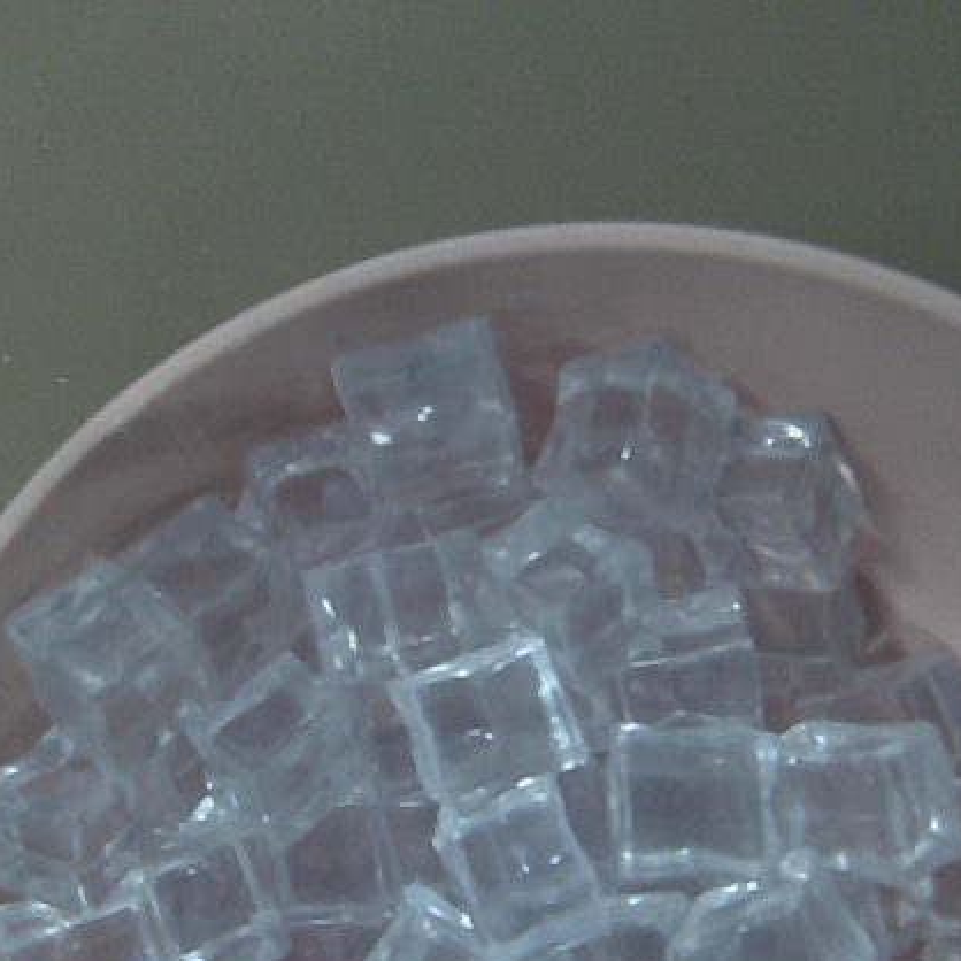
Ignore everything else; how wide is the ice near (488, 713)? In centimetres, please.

Probably around 2.5 centimetres.

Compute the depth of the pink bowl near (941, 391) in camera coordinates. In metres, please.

I'd say 0.147 metres.

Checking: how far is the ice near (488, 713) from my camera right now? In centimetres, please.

The ice near (488, 713) sits about 17.0 centimetres away.

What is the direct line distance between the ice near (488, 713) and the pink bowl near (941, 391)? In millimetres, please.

Estimated: 79 millimetres.

